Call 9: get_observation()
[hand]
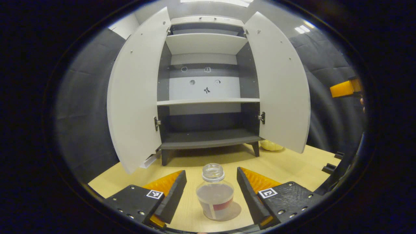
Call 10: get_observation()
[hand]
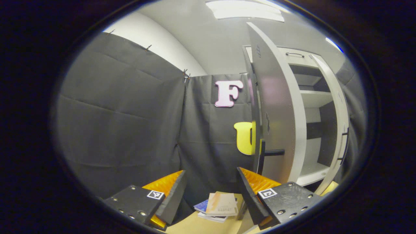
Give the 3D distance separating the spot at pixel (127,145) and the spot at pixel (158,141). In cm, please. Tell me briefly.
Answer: Estimated: 27.6cm.
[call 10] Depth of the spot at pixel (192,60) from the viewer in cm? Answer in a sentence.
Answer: The spot at pixel (192,60) sits about 215.9cm away.
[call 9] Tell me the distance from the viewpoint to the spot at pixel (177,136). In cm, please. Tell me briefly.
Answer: Estimated at 53.2cm.
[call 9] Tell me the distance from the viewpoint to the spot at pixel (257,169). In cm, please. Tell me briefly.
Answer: Estimated at 38.2cm.
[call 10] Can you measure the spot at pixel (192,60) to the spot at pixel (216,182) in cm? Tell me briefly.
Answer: approx 270.5cm
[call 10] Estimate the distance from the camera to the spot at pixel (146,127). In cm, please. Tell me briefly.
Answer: Somewhere near 65.7cm.
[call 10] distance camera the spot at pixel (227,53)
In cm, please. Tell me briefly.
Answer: Approximately 203.7cm.
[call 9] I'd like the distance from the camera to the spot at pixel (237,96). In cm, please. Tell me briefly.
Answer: Estimated at 69.6cm.
